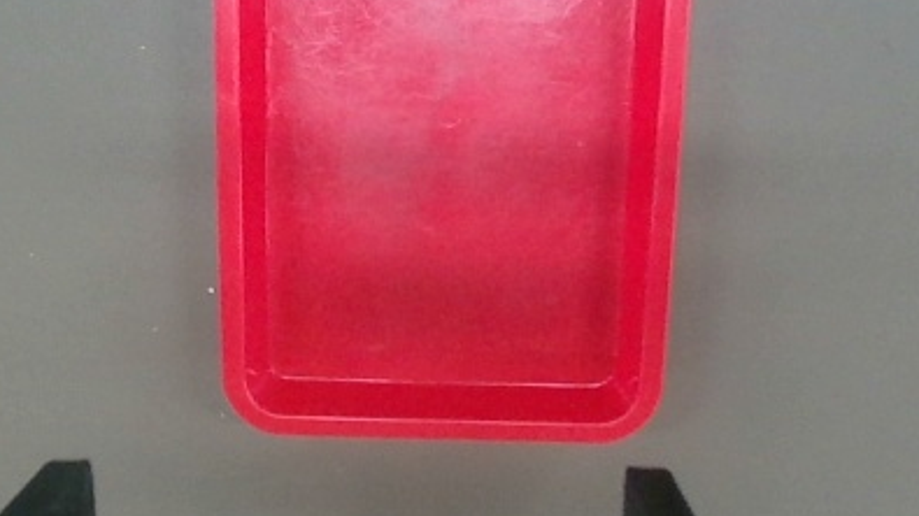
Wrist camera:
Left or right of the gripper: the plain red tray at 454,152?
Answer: Right.
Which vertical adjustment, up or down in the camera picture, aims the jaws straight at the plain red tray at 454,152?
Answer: Up.
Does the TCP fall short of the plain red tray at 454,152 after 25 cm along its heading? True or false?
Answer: True.
